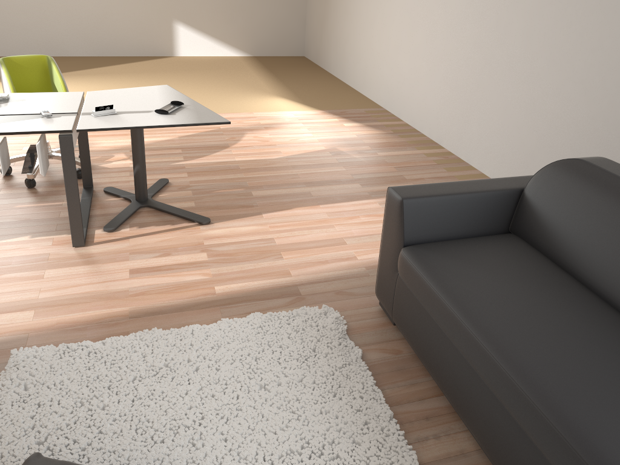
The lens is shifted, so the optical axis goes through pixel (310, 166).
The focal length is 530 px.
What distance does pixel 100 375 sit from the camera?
6.85 ft

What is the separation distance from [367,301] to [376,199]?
1.23 meters

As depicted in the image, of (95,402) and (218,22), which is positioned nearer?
(95,402)

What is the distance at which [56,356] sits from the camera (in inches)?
85.3

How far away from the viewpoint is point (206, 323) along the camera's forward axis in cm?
246

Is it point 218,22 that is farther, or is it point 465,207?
point 218,22

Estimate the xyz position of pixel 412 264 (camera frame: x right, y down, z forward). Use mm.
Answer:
(420, 400, 2180)

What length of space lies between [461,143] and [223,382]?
10.7 feet

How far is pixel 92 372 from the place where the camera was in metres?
2.09

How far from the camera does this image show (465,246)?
230 centimetres

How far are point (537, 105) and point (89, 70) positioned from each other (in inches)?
224

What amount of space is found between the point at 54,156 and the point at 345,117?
293 centimetres

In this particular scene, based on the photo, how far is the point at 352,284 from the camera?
2814 mm

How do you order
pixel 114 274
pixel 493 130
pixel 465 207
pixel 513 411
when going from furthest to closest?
pixel 493 130, pixel 114 274, pixel 465 207, pixel 513 411

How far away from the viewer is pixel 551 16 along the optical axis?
357 cm

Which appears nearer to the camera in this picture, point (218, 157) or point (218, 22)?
point (218, 157)

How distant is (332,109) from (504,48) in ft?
7.50

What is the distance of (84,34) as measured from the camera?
25.7 ft

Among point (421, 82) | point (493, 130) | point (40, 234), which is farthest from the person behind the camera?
point (421, 82)

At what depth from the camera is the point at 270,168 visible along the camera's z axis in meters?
4.24

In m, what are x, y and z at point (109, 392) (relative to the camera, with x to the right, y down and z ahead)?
(-0.75, 0.85, 2.01)

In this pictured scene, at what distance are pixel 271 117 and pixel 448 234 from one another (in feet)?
11.2

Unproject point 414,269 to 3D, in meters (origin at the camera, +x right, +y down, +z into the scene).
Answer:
(0.42, 0.42, 2.16)
